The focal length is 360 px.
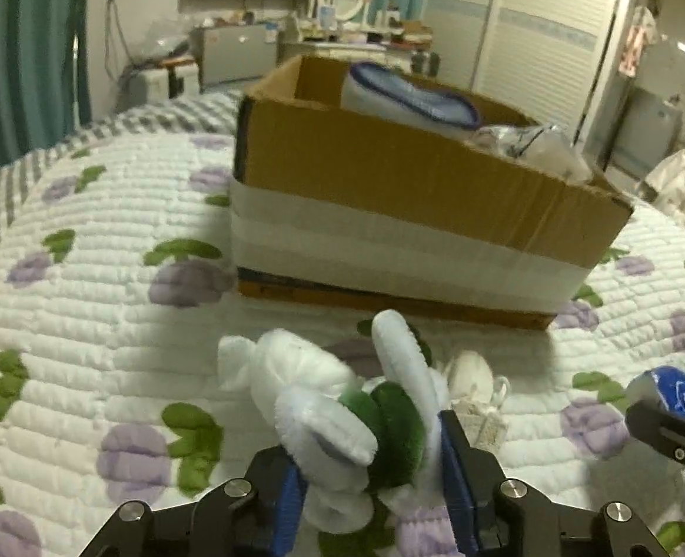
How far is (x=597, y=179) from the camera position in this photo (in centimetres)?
19.2

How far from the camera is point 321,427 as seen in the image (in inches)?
3.51

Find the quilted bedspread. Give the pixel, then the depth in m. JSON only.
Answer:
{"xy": [82, 345], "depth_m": 0.162}

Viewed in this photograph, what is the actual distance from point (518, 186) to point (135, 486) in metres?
0.215

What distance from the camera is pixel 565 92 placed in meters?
1.668

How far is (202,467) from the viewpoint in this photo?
13.0cm

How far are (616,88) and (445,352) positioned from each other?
2.611 meters

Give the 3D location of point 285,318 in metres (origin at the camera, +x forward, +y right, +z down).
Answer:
(0.194, -0.031, 0.021)

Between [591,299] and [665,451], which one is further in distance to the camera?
[591,299]

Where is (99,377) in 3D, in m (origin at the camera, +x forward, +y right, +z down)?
(0.152, -0.127, 0.045)

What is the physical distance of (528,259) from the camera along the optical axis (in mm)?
175

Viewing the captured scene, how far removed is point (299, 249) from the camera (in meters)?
0.172

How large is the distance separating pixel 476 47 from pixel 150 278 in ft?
8.588

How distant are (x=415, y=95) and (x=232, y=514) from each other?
0.154 metres

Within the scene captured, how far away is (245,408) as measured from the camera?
0.152 metres

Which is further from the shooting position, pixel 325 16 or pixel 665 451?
pixel 325 16

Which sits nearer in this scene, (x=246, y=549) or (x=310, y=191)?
(x=246, y=549)

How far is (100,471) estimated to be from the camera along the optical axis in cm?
12.0
